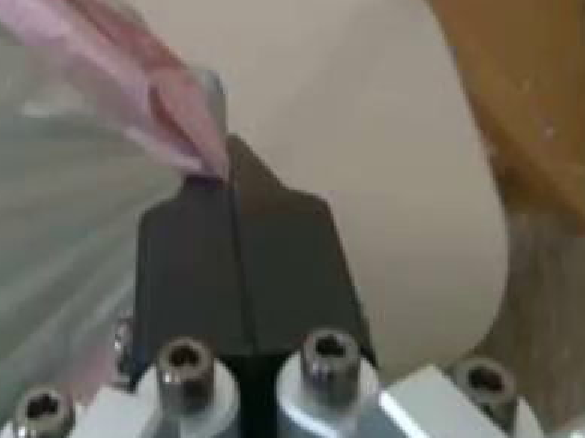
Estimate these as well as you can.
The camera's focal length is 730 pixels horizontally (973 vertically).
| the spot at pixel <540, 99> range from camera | 43 cm |
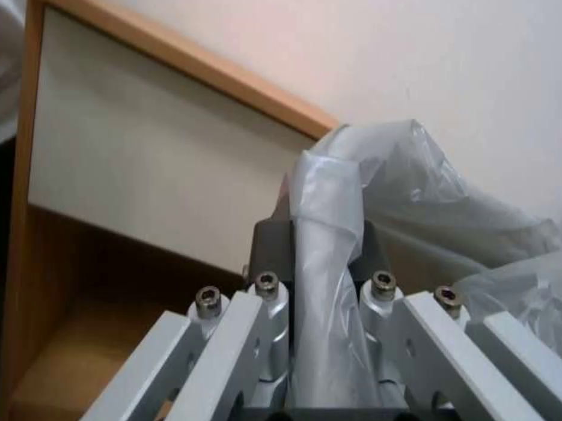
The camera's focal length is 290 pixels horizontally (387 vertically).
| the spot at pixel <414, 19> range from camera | 60 cm |
